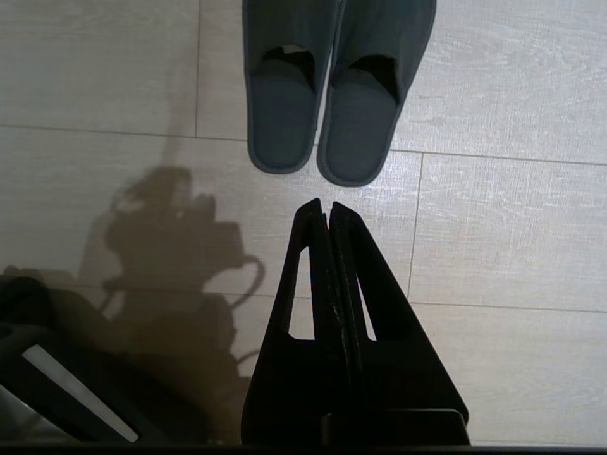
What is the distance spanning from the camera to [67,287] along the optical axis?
0.514m

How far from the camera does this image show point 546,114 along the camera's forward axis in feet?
1.691

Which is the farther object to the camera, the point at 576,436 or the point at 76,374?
the point at 576,436

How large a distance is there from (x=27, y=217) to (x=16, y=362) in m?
0.268

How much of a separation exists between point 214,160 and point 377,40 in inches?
9.17

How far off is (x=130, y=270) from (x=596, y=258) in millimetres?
616

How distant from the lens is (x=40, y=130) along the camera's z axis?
48.4 centimetres

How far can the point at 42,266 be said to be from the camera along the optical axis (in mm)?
508

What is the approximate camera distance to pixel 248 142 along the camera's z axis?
1.631 ft

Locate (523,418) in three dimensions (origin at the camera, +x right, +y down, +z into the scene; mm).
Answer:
(310, 271, 579)

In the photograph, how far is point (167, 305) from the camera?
20.68 inches

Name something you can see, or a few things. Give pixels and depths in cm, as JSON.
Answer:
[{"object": "slippers", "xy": [331, 88], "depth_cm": 48.8}]

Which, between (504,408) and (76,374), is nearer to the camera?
(76,374)

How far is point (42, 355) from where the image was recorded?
1.059 ft

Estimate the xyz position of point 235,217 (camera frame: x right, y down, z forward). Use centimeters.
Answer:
(-8.8, -1.4, 51.5)

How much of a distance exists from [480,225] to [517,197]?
2.36 inches

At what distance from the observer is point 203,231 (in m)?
0.515

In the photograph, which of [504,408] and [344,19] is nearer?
[344,19]
